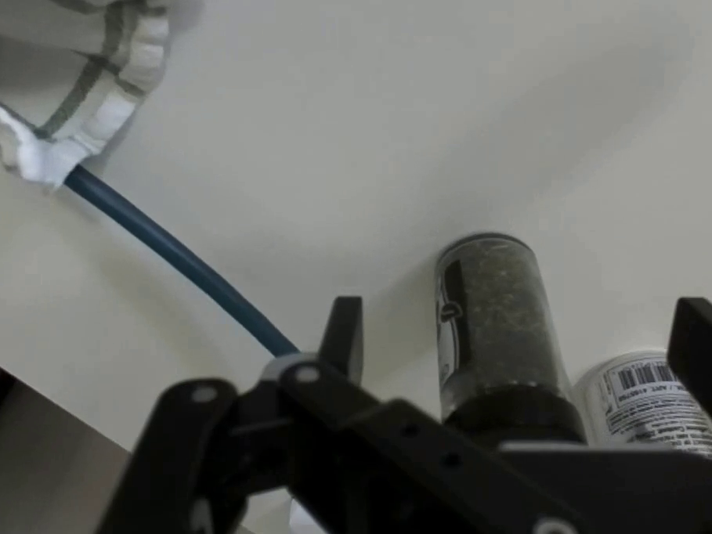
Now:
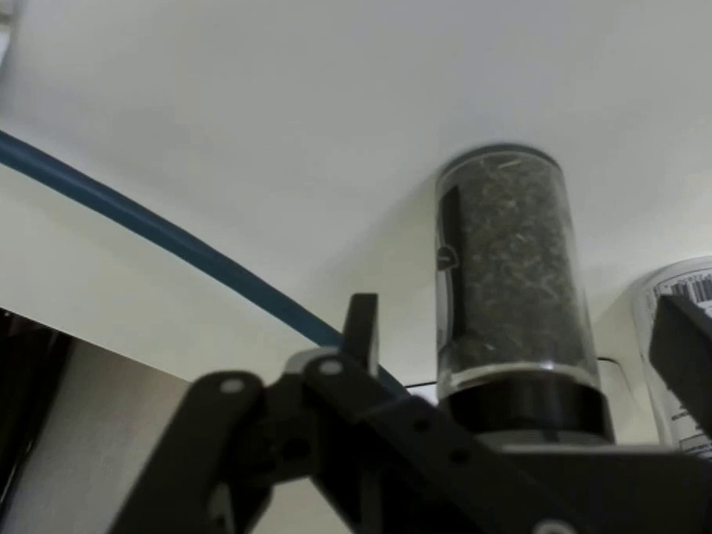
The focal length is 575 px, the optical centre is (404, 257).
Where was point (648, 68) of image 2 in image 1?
[604, 183]
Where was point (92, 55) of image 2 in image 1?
[191, 129]
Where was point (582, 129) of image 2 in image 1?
[554, 227]
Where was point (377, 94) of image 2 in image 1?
[404, 183]
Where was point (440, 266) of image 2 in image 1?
[445, 319]
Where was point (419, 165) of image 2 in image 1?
[425, 245]
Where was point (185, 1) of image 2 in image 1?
[279, 97]
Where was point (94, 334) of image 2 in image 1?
[77, 399]
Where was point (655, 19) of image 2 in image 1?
[609, 148]
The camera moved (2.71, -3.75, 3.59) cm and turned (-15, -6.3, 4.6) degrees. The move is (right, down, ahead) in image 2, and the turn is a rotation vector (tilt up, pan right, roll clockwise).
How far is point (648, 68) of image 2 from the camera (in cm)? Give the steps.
Same point in image 1: (604, 183)
Lens distortion: small
With the camera's turn undone = (604, 183) rotated by (15, 6.3, -4.6) degrees = (683, -8)
Shift in y = -8 - 68 = -76 px
Pixels from centre = -8 - 257 = -265 px
Depth = (focal length × move down - pixels from centre × move ahead) / shift = (575 × (-3.75) - (-265) × 3.59) / (-76) = (-2156.25 - (-951.35)) / (-76) = -1204.9 / (-76) = 15.9 cm
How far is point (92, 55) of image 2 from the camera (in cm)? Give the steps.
Same point in image 1: (191, 129)
Lens distortion: small
With the camera's turn undone = (191, 129) rotated by (15, 6.3, -4.6) degrees = (228, -18)
Shift in x = 228 - 92 = 136 px
Pixels from centre = 228 - 404 = -176 px
Depth = (focal length × move right - pixels from centre × move ahead) / shift = (575 × 2.71 - (-176) × 3.59) / 136 = (1558.25 - (-631.84)) / 136 = 2190.09 / 136 = 16.1 cm
